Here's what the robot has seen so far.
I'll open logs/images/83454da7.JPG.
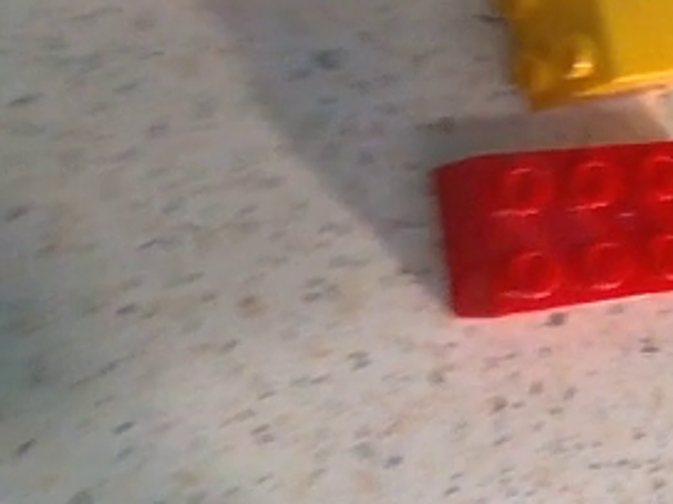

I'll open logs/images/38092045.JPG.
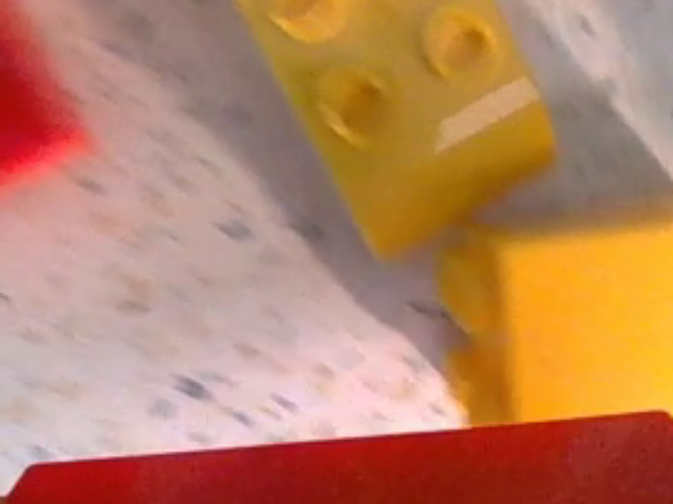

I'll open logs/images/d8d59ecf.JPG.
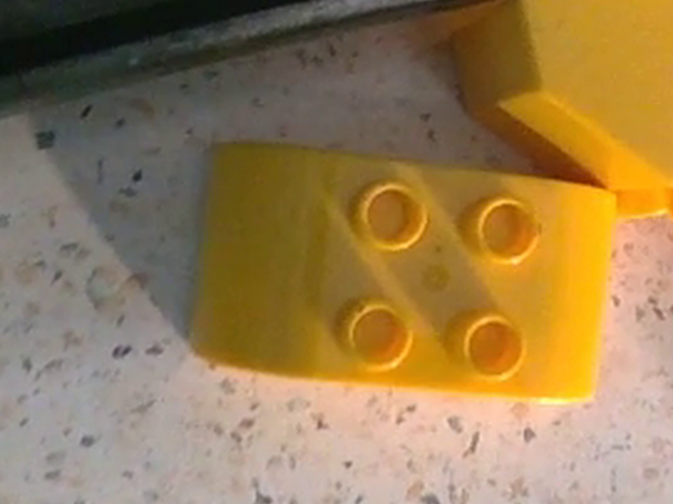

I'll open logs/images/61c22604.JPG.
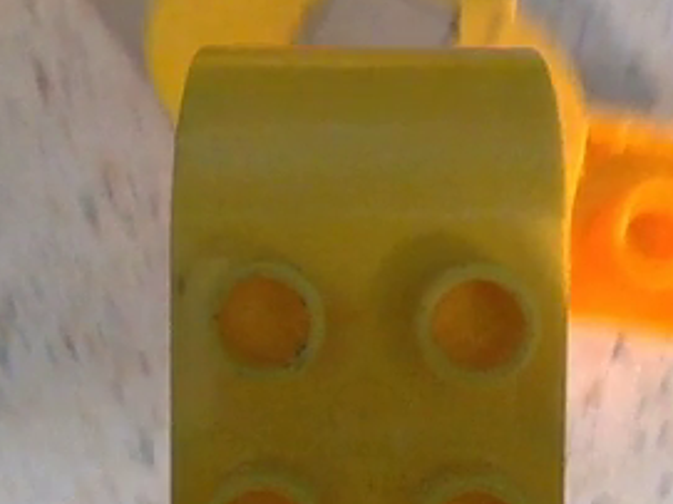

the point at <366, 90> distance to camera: 8.3 cm.
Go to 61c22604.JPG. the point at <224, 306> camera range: 7.9 cm.
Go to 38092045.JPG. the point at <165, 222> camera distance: 15.3 cm.
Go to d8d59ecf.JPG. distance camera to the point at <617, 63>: 12.3 cm.
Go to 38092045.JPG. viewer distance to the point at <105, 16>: 14.9 cm.
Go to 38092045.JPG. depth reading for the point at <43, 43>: 14.9 cm.
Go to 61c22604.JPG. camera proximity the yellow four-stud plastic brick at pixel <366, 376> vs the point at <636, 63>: The yellow four-stud plastic brick at pixel <366, 376>.
